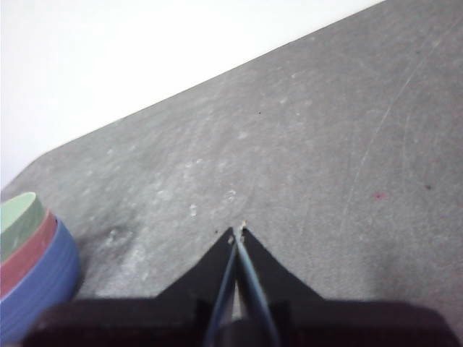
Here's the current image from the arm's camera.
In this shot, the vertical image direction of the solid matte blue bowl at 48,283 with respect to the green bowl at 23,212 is down.
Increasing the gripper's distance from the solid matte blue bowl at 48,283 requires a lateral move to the right.
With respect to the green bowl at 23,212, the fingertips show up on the right side of the frame.
